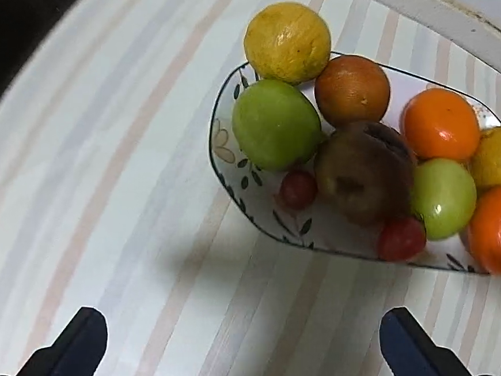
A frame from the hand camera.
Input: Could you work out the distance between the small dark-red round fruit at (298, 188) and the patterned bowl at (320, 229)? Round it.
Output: 3 cm
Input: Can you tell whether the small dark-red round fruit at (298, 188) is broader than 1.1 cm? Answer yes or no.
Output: yes
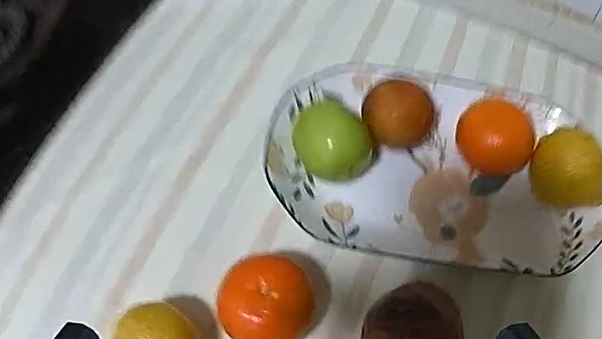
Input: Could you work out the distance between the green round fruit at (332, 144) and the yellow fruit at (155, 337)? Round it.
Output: 17 cm
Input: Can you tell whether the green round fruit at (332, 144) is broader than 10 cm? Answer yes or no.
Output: no
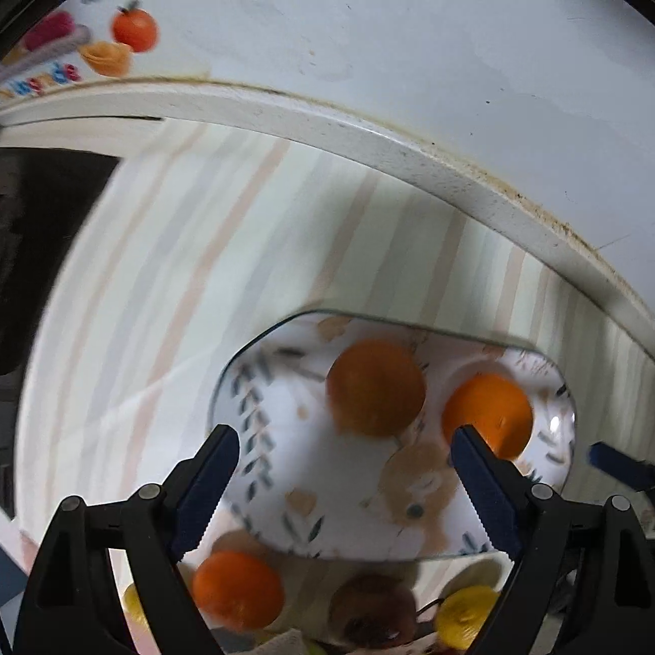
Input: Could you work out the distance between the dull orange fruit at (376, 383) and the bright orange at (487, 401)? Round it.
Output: 7 cm
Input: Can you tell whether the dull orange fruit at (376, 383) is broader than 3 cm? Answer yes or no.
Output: yes
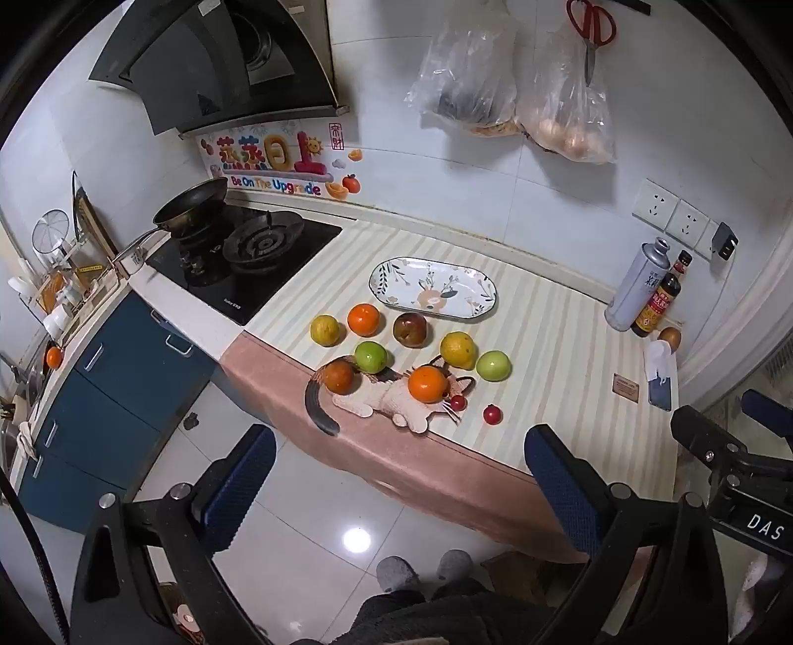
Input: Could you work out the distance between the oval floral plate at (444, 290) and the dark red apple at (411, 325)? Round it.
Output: 17 cm
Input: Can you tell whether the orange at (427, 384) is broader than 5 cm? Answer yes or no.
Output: yes
